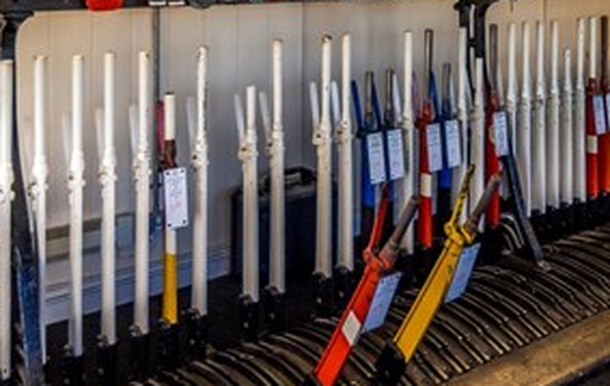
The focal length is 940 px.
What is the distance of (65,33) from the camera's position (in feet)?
11.4

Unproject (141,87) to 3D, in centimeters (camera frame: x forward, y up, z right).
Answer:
(290, 32, -50)

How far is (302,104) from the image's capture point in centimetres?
426

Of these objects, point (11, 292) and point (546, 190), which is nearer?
point (11, 292)

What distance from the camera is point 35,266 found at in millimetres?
2584

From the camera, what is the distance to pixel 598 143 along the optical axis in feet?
15.1

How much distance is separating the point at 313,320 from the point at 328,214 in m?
0.40

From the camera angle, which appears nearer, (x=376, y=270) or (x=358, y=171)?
(x=376, y=270)

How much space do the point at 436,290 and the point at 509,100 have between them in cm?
162

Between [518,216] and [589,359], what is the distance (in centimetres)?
82

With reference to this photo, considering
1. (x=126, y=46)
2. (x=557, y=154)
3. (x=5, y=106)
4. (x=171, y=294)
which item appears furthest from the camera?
(x=557, y=154)

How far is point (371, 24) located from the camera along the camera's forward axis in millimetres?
4419

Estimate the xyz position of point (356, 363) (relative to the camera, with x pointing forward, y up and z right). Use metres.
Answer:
(3.07, -0.56, 0.17)

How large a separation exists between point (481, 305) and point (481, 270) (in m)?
0.39

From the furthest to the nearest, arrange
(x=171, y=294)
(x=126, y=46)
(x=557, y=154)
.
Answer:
(x=557, y=154), (x=126, y=46), (x=171, y=294)

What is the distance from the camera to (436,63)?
15.5 ft

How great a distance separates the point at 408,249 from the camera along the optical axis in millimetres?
3856

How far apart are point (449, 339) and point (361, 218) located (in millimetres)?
848

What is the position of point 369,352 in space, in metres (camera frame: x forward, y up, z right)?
(3.15, -0.54, 0.22)

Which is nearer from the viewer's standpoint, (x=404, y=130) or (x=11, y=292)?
(x=11, y=292)

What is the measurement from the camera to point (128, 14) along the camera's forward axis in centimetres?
363

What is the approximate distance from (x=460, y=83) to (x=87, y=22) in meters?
1.51

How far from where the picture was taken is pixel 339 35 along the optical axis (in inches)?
169
